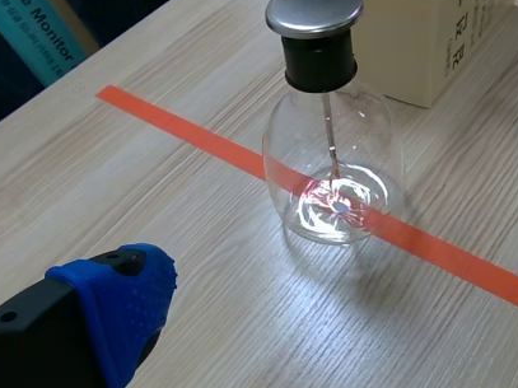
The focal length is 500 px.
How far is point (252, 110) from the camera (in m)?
0.444
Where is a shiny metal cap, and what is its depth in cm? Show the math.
Location: (320, 9)
Edges: (266, 10), (362, 10)
Span in pixels = 362 - 266 = 96 px
True span ≈ 4.7 cm
Distance from the camera = focal length * true span / span in pixels = 500 * 4.7 / 96 = 24.5 cm
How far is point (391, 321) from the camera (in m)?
0.313
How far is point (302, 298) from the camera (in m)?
0.330
